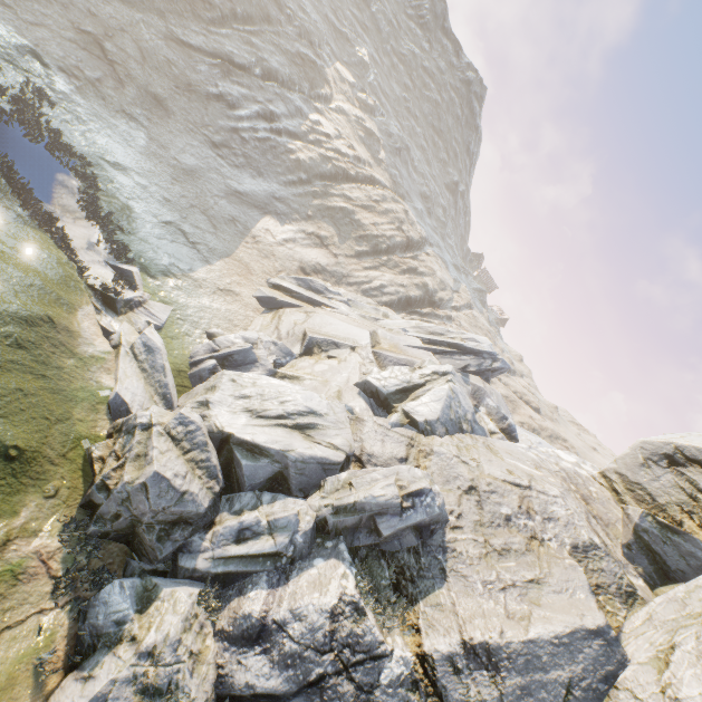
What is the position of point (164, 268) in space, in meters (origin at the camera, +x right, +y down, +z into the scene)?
(-9.69, -4.30, 18.57)

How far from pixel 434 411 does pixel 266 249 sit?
18.0m

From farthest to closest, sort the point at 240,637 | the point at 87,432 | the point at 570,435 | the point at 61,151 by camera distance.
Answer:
the point at 570,435 > the point at 61,151 > the point at 87,432 > the point at 240,637

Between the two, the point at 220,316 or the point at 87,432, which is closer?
the point at 87,432

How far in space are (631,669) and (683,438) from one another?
10.5 metres

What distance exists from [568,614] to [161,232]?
23843mm

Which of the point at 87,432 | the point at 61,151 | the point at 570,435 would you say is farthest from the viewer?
the point at 570,435

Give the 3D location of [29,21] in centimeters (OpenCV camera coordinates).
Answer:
(-1694, -1736, 1883)

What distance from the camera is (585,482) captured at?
1599 cm

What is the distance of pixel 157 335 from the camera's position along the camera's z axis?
48.3ft

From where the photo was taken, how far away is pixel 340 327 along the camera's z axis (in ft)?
74.8

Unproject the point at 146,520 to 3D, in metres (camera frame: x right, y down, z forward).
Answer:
(-5.19, 4.31, 9.06)

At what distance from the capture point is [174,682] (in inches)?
293

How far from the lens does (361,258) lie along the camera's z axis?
116 ft

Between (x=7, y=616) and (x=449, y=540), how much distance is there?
11090 mm

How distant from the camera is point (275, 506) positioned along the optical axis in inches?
439

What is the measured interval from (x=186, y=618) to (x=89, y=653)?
6.18ft

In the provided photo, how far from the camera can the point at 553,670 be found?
9020 mm

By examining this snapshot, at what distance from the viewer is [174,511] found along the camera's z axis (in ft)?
30.2

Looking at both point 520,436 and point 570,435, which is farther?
point 570,435

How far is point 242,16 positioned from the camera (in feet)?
114

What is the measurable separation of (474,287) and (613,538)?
207ft
